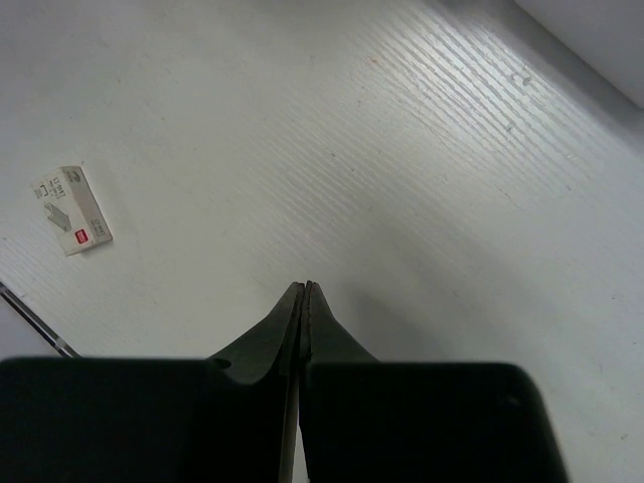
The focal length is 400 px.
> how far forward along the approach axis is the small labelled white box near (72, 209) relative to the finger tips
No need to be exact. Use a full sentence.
In the gripper's forward direction, the gap from the tips to the small labelled white box near (72, 209) measures 10 centimetres.
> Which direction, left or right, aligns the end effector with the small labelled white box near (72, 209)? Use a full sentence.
To grasp the small labelled white box near (72, 209), the jaws have to slide left.
